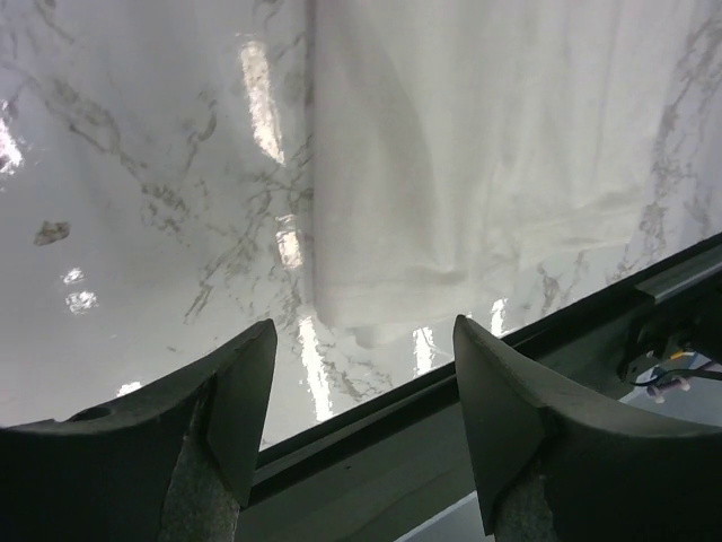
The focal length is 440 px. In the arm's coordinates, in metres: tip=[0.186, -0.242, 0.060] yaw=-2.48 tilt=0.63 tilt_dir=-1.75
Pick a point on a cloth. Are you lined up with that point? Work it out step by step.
Cloth: at (485, 129)
Where the gripper would land if lowered vertically: (305, 268)
Gap right in the picture ≈ 0.091 m
Gap up in the picture ≈ 0.051 m
Picture right, in the arm's axes = (cos(yaw), sin(yaw)) = (cos(-2.48), sin(-2.48)) = (-0.789, -0.614)
Picture up, in the arm's axes = (-sin(yaw), cos(yaw)) = (0.614, -0.789)
Move = gap right · picture right + gap up · picture up = 0.091 · (-0.789, -0.614) + 0.051 · (0.614, -0.789) = (-0.040, -0.096) m
Target = tip + move = (0.186, -0.242) + (-0.040, -0.096) = (0.146, -0.338) m
Length of the move = √((-0.040)² + (-0.096)²) = 0.104 m
Lined up (within 0.02 m)? 0.104 ≥ 0.02, so no
